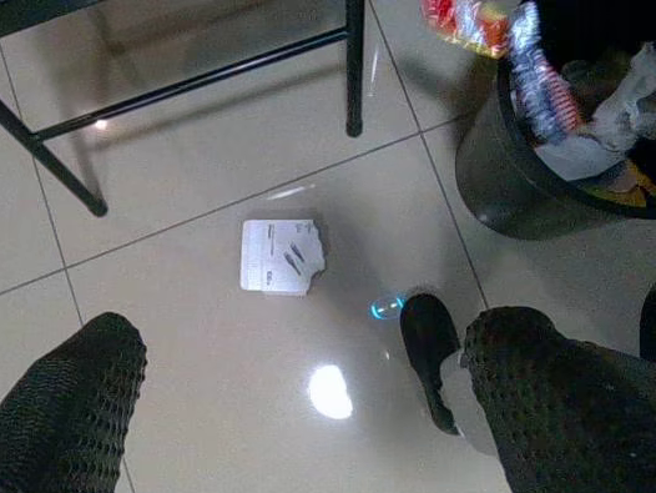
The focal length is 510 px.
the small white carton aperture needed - 11.4 centimetres
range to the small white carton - 68.5 centimetres
